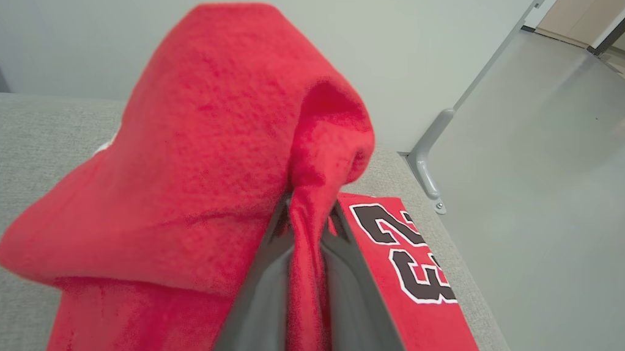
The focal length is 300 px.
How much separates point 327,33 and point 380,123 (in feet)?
0.94

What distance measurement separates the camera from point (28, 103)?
0.25m

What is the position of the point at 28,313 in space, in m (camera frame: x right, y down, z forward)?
(-0.154, 0.075, 0.150)

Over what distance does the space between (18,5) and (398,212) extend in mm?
610

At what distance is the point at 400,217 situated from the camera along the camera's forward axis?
0.28 m

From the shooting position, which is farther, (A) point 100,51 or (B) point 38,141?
(A) point 100,51

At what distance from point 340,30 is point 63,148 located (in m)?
0.49

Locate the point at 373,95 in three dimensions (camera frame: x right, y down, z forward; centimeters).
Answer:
(14.0, -18.2, 69.9)

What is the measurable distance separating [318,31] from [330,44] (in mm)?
38

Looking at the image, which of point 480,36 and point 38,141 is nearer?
point 38,141

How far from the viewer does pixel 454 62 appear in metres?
0.68

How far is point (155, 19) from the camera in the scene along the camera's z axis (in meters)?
0.47

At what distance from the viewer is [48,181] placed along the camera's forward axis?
20.4 cm

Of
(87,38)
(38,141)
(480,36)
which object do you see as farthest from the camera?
(480,36)

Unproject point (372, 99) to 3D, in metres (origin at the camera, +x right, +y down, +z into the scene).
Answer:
(0.138, -0.175, 0.705)

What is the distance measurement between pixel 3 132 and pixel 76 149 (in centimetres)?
6.0

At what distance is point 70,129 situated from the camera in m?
0.24

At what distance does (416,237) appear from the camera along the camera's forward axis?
26.4cm

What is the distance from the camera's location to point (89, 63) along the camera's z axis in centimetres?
49.8

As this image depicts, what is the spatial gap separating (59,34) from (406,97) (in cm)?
69.1

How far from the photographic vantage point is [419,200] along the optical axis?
32.3cm

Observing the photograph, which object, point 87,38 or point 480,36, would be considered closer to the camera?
point 87,38

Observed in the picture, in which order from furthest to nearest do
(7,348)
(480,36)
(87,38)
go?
1. (480,36)
2. (87,38)
3. (7,348)
